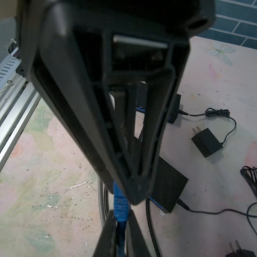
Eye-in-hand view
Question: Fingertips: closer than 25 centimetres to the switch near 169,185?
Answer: yes

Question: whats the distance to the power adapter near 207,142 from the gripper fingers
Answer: Around 28.5 centimetres to the power adapter near 207,142.

